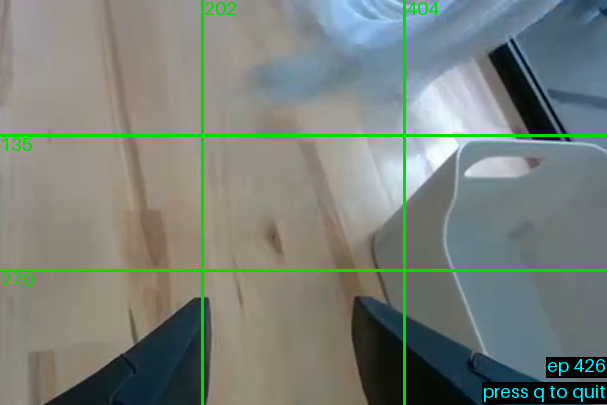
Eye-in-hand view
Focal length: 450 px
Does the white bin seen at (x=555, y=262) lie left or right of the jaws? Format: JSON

{"estimate": "right"}

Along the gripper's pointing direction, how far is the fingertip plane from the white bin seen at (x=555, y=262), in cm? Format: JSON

{"estimate_cm": 17.6}

